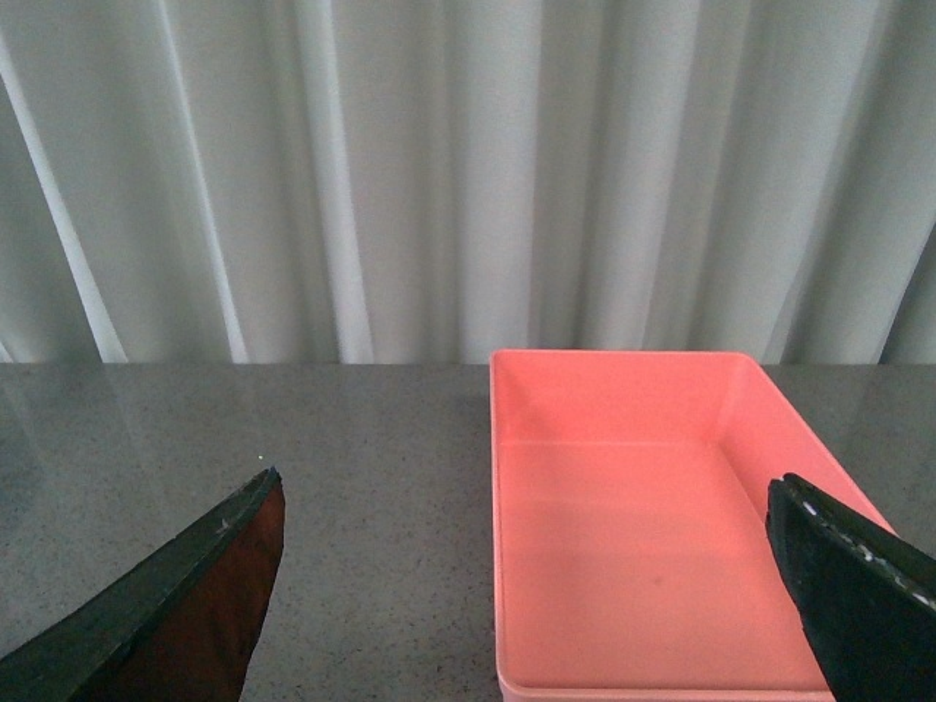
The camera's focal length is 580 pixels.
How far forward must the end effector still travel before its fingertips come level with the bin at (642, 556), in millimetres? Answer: 232 millimetres ahead.
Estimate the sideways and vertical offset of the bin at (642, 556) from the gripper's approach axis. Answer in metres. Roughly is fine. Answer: It's 0.12 metres to the right and 0.28 metres down.
